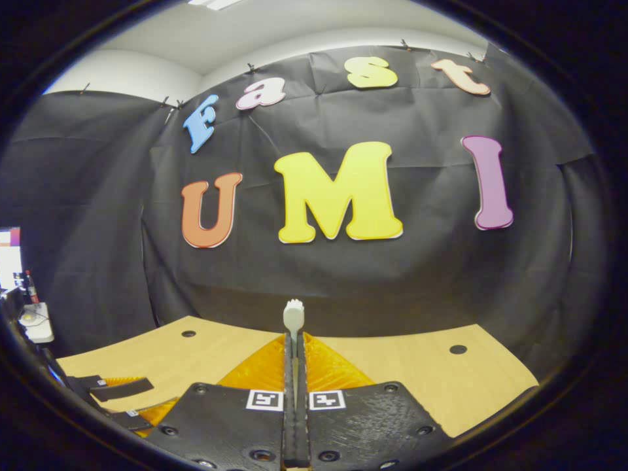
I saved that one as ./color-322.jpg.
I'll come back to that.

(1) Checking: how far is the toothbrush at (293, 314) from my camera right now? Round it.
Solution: 13 cm
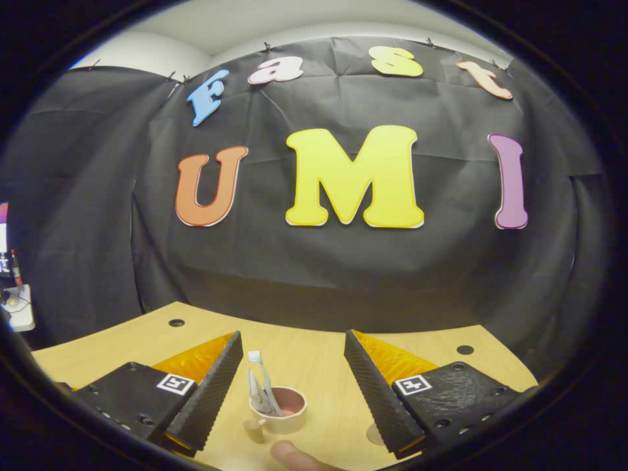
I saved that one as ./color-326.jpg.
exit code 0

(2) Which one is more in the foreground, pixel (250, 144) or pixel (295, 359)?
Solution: pixel (295, 359)
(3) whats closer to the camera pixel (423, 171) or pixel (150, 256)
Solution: pixel (423, 171)
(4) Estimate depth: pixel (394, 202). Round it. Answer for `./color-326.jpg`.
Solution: 50 cm
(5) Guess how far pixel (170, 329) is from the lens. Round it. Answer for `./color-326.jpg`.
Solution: 49 cm
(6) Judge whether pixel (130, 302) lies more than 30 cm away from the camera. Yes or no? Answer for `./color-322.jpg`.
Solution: yes
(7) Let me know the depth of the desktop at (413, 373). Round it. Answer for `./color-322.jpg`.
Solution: 36 cm
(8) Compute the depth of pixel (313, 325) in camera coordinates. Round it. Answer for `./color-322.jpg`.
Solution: 61 cm
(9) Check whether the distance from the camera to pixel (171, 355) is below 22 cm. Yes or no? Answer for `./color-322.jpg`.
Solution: no
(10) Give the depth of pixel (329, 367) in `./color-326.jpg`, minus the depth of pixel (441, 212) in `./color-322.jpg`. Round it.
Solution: -9 cm
